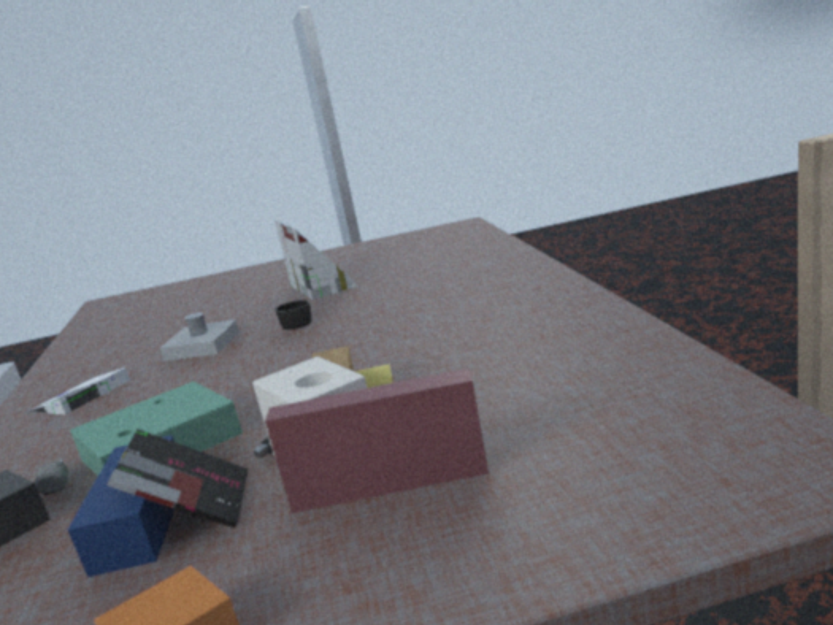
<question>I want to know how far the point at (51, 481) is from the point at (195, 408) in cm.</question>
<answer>14</answer>
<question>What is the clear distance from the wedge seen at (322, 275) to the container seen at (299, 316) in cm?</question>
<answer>9</answer>
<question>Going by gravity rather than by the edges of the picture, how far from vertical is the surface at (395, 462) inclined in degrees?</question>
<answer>0</answer>
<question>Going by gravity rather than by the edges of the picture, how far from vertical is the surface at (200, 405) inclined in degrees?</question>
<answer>89</answer>
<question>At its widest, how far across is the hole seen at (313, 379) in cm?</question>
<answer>3</answer>
